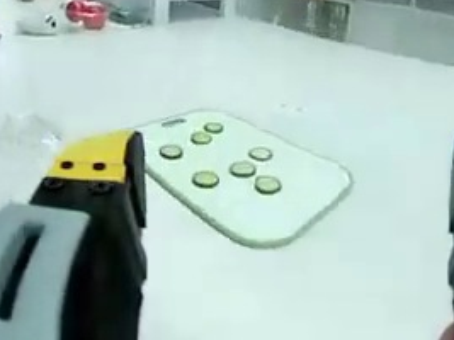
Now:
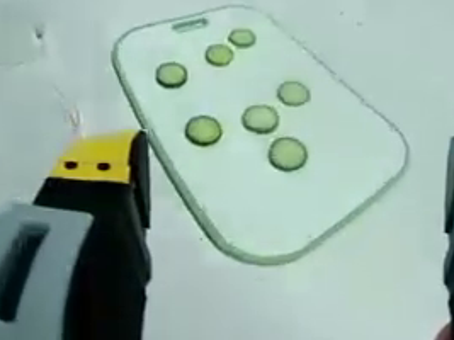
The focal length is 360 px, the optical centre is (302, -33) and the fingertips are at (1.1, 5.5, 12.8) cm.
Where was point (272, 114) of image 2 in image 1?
[250, 166]
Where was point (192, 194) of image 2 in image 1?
[205, 212]
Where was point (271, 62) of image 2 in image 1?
[239, 138]
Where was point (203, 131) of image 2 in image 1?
[205, 179]
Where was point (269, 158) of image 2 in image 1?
[255, 188]
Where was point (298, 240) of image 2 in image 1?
[288, 230]
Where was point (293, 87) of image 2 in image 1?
[259, 150]
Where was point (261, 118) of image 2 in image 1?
[243, 168]
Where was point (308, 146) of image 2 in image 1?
[280, 180]
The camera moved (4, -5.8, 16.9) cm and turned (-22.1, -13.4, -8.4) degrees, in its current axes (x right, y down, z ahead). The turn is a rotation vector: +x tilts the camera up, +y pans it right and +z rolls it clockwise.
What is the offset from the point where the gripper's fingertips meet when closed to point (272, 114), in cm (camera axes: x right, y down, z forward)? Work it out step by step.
In image 1: (250, 166)
Lens distortion: too large to triangulate
Depth by eye ≈ 30.8 cm
Right of the camera ≈ -2.7 cm
Down from the camera ≈ 13.5 cm
From the fingertips = (right, down, depth) - fingertips = (-2.7, 13.5, 30.8) - (1.1, 5.5, 12.8) = (-3.8, 8.0, 18.0) cm
Would the fingertips close on that exact spot? no
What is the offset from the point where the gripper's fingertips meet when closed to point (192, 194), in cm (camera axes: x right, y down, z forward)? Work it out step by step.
In image 1: (205, 212)
Lens distortion: too large to triangulate
Depth by eye ≈ 22.1 cm
Right of the camera ≈ -8.3 cm
Down from the camera ≈ 17.1 cm
From the fingertips = (right, down, depth) - fingertips = (-8.3, 17.1, 22.1) - (1.1, 5.5, 12.8) = (-9.4, 11.6, 9.3) cm
Would the fingertips close on that exact spot? no
